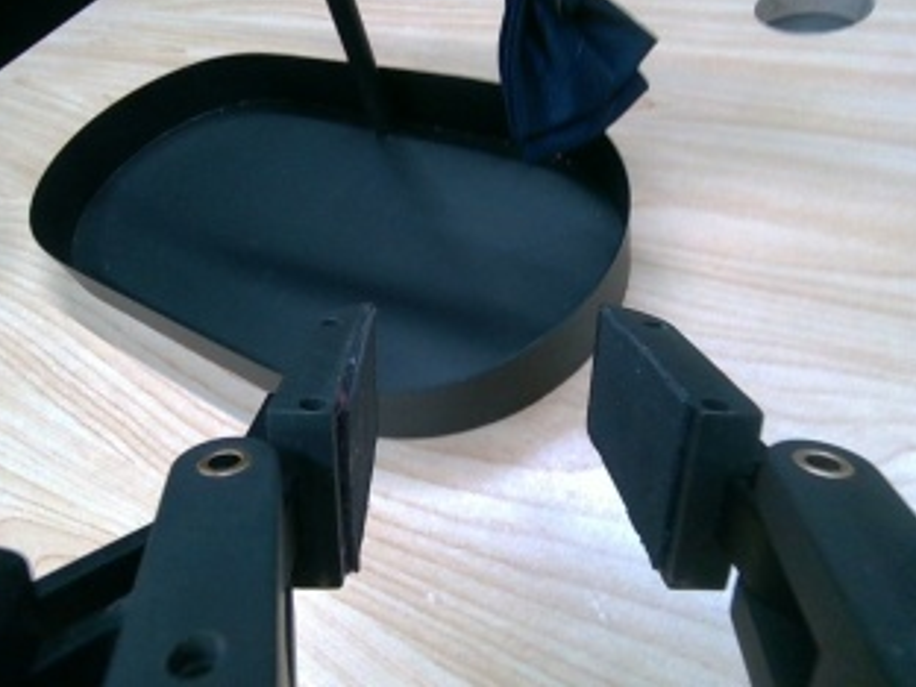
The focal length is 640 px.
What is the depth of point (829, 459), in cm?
6.8
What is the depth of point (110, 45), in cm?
47.9
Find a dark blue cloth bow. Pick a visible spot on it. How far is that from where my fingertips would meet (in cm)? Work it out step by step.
Where the fingertips would meet: at (483, 371), depth: about 11.2 cm
Dark blue cloth bow: at (573, 48), depth: about 18.9 cm
Ahead = object depth - fingertip depth = 18.9 - 11.2 = 7.7 cm
Right of the fingertips: about 3.3 cm
Down from the fingertips: about -9.1 cm
Distance = sqrt(ahead^2 + right^2 + down^2) = sqrt(7.7^2 + 3.3^2 + (-9.1)^2) = 12.4 cm
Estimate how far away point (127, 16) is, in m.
0.51
